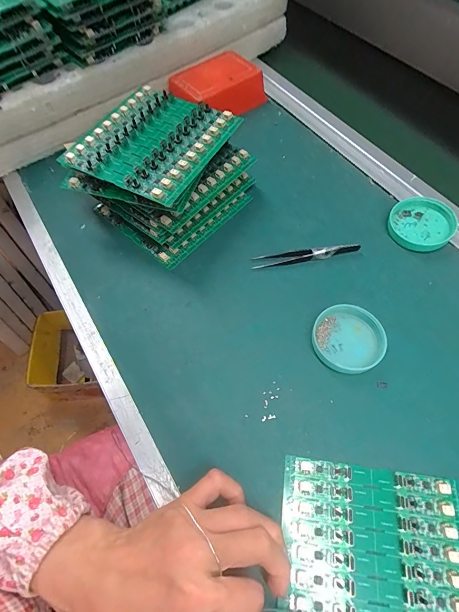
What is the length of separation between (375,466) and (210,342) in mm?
175

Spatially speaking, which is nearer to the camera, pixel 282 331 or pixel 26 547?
pixel 26 547

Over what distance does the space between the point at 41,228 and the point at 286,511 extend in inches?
15.36

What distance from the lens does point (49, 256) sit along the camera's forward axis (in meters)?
0.37

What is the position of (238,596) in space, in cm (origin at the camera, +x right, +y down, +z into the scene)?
(0.5, 17.2, 19.5)

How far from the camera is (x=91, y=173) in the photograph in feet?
1.05

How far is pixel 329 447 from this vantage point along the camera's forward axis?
0.892ft

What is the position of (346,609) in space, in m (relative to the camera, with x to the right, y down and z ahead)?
(0.079, 0.204, 0.222)

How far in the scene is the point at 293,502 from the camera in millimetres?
254

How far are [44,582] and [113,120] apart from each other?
0.41m

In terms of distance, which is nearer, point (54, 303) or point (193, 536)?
point (193, 536)

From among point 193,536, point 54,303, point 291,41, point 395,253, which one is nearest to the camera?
point 193,536

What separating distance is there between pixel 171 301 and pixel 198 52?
405 mm

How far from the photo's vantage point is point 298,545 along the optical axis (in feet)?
0.79

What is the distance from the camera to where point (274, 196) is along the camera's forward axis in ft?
1.35

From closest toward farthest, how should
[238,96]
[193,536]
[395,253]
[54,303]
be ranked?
[193,536]
[395,253]
[238,96]
[54,303]

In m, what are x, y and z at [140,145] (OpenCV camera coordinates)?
(-0.091, -0.165, 0.338)

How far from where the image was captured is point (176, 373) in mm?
308

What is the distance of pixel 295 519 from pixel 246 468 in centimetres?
5.0

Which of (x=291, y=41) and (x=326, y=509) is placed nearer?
(x=326, y=509)

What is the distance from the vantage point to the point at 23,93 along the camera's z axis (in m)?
0.41

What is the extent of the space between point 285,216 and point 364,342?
0.18 metres

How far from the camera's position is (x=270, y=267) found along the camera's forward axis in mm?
358
